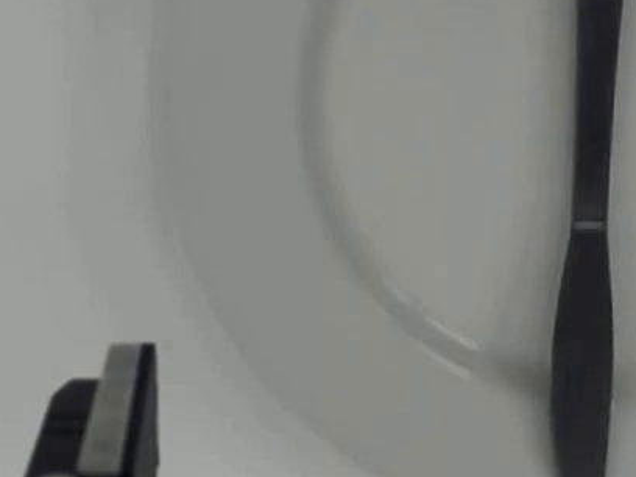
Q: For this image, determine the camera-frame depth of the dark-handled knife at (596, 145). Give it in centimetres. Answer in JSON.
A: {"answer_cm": 30.5}
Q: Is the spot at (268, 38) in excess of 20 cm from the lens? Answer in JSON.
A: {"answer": true}
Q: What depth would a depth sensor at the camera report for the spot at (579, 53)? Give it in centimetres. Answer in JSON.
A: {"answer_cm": 30.0}
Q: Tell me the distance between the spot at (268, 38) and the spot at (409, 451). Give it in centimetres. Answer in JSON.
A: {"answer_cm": 13.4}
